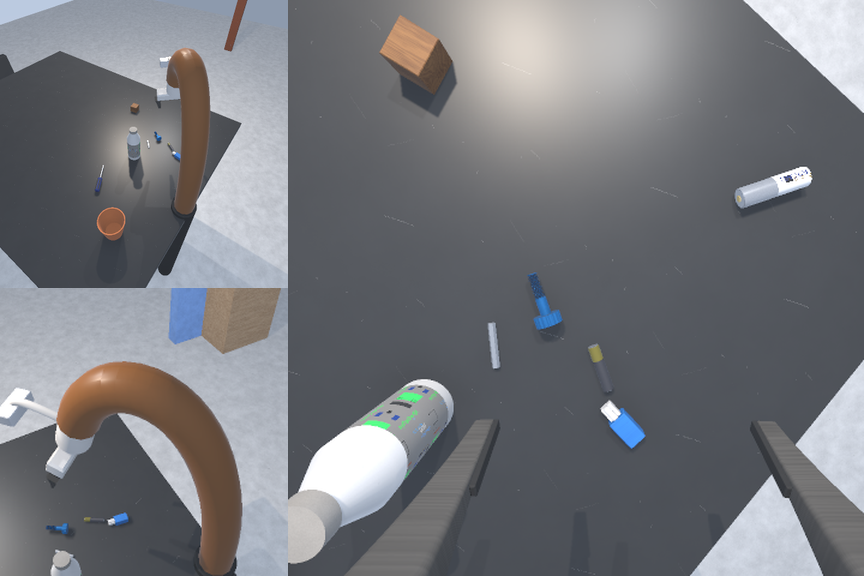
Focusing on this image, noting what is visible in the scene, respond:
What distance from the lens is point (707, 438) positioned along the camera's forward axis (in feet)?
1.143

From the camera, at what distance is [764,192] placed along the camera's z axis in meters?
0.312

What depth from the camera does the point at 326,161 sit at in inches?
12.98

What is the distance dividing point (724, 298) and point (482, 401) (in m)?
0.248

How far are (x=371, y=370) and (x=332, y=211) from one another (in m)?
0.143

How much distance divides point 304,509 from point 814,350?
1.316ft

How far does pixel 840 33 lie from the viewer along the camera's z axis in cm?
114.9

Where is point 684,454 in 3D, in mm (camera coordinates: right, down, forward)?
(108, 163, 350)

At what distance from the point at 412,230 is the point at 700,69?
0.971ft

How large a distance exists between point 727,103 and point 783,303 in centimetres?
19.5

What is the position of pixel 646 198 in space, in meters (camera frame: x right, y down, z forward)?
(0.066, -0.082, 0.331)

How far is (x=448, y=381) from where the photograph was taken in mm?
345

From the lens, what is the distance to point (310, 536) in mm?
191

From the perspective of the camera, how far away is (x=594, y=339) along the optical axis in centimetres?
34.1

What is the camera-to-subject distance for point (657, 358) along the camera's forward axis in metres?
0.342

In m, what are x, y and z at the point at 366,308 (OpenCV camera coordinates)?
(-0.185, 0.019, 0.339)

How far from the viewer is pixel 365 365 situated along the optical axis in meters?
0.343

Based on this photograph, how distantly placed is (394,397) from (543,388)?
122 mm
